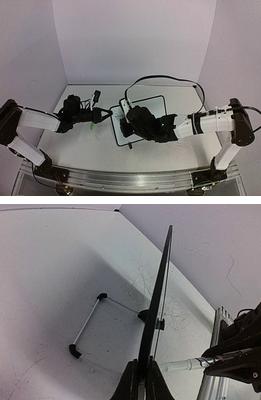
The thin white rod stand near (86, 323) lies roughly 21.5 cm from the fingertips.
